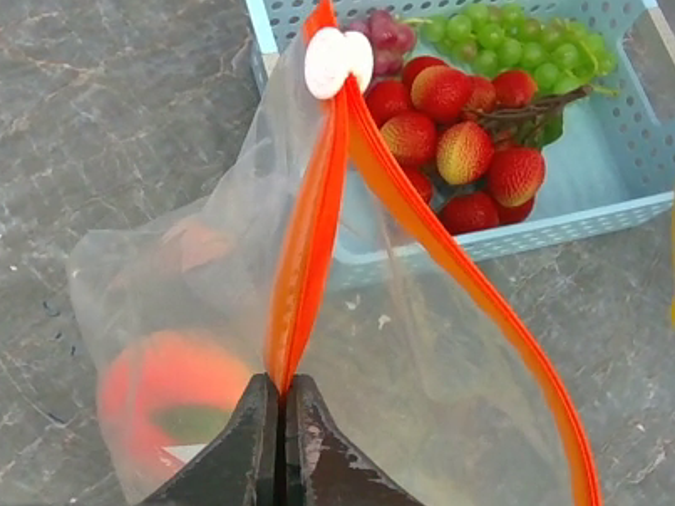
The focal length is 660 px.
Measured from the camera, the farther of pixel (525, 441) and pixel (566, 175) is pixel (566, 175).
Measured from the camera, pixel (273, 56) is 407 mm away.
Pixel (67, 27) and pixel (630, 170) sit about 439 mm from each other.
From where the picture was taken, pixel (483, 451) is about 432 mm away.
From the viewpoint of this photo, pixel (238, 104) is 486 mm away.
